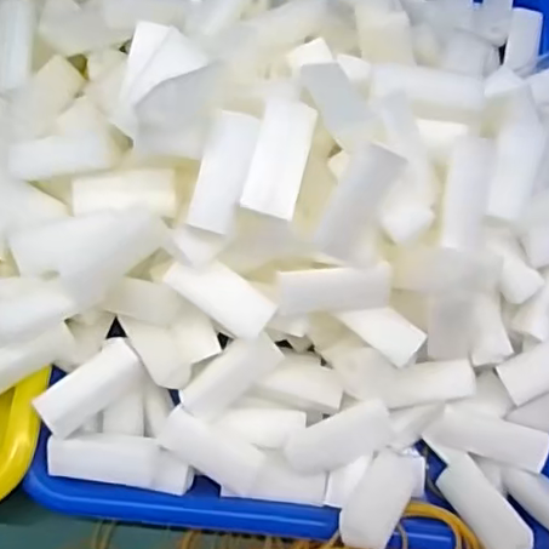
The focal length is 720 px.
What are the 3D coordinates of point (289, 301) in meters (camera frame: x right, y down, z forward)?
(0.006, 0.011, 0.290)

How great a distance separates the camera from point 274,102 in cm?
27.2

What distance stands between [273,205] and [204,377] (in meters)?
0.083

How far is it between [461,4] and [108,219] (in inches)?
9.74

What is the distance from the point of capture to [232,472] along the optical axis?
30.4 cm

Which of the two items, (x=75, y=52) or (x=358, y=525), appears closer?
(x=358, y=525)

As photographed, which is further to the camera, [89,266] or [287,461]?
[287,461]

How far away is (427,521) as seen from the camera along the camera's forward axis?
0.303 meters

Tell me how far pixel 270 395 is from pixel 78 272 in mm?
98

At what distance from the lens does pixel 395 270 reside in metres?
0.285

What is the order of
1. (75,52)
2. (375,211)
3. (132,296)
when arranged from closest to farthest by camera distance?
(375,211) → (132,296) → (75,52)

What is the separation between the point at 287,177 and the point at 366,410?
0.108 m

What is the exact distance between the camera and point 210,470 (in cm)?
30.6

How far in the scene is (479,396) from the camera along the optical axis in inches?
13.12

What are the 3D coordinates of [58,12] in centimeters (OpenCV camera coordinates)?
(-10.1, -12.2, 33.5)

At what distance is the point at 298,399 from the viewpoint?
31.3 centimetres

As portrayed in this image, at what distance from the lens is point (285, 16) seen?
32.5cm

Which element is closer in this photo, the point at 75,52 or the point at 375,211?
the point at 375,211

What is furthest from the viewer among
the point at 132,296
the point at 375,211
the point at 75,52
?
the point at 75,52

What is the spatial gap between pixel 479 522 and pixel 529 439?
0.043 meters

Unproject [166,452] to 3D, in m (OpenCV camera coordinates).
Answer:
(-0.046, 0.077, 0.308)

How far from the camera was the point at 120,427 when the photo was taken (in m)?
0.319

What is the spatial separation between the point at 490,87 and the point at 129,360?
0.651ft
